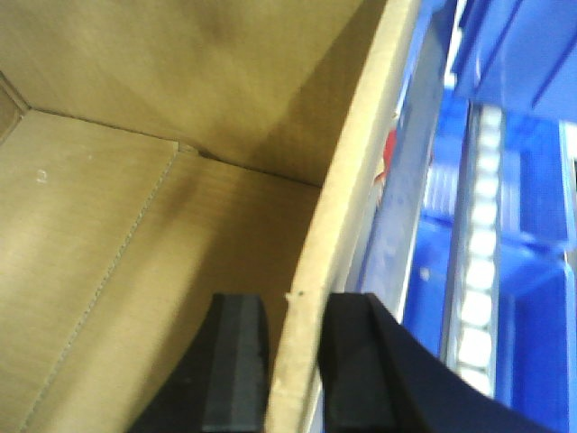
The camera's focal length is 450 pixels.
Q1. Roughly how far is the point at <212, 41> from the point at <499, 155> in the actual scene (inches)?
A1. 15.5 inches

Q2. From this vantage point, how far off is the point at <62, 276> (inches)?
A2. 11.9 inches

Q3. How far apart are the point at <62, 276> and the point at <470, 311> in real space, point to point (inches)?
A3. 13.1 inches

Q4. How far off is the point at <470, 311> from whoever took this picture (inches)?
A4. 15.8 inches

